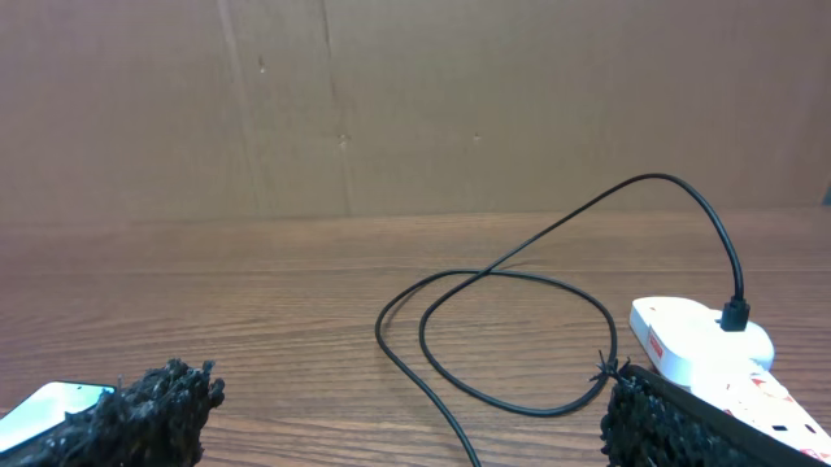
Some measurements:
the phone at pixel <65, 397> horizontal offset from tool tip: 0.28 metres left
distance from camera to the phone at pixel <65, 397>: 0.34 metres
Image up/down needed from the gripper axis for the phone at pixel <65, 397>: Down
